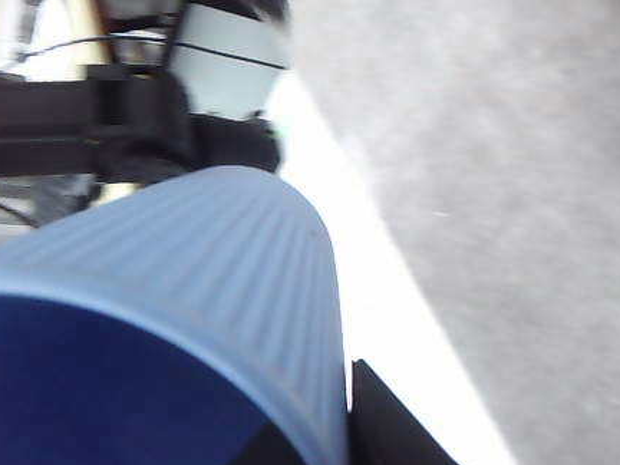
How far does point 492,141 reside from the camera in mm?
326

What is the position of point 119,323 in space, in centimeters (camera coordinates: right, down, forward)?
(-4.5, 2.2, 15.6)

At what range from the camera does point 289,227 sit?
140 millimetres

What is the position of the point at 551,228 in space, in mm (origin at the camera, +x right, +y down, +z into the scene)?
(110, -2, 291)

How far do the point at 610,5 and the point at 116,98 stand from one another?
320 mm

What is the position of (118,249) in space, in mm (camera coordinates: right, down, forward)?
(-26, 2, 88)

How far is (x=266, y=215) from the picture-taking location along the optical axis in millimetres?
139

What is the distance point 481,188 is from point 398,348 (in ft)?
0.357

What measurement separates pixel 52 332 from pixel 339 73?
0.349 m

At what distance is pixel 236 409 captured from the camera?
15.9cm

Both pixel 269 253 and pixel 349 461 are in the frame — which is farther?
pixel 269 253

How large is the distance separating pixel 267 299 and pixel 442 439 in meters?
0.277

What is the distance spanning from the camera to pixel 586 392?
270 millimetres

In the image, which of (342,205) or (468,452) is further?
(342,205)

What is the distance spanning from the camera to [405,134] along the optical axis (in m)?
0.387

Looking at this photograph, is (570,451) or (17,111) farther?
(17,111)

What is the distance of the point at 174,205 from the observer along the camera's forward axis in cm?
11.9

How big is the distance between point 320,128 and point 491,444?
256 mm

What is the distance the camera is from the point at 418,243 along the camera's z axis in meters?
0.370

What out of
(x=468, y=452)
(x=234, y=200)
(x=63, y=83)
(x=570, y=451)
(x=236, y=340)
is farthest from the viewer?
(x=63, y=83)

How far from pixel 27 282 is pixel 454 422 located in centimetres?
29.7

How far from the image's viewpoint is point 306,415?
0.078 m

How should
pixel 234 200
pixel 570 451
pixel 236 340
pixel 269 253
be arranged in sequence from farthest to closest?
1. pixel 570 451
2. pixel 234 200
3. pixel 269 253
4. pixel 236 340
